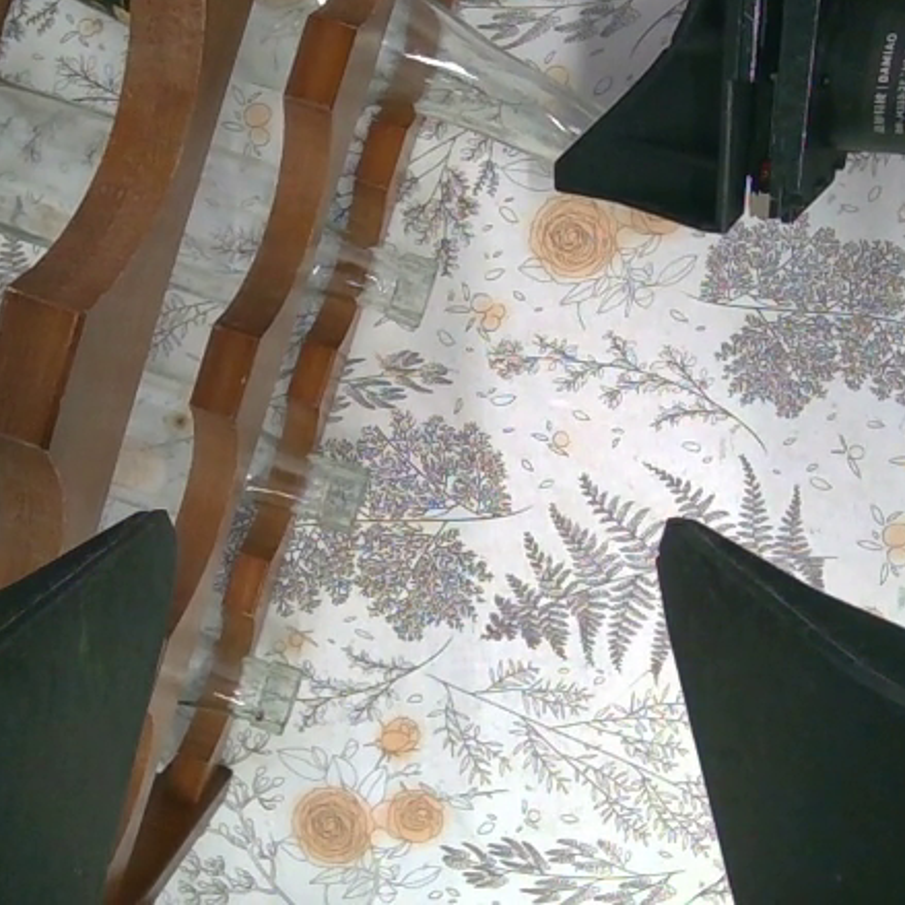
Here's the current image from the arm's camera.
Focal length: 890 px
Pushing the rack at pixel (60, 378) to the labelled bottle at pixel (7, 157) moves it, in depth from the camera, farther
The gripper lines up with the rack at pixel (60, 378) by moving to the left.
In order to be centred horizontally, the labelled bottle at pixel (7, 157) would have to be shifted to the right.
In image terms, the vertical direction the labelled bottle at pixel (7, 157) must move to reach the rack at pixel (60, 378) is down.
